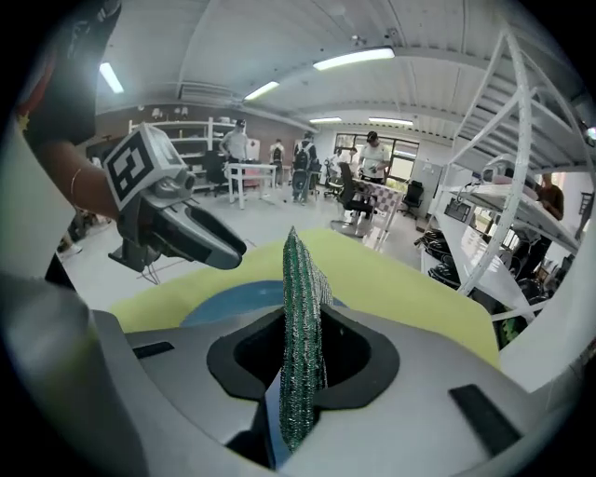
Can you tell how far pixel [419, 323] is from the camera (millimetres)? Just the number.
192
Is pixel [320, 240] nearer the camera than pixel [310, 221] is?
Yes.
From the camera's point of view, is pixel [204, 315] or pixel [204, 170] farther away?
pixel [204, 170]
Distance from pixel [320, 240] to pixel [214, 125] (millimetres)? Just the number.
4434
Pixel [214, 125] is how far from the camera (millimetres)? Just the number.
2727
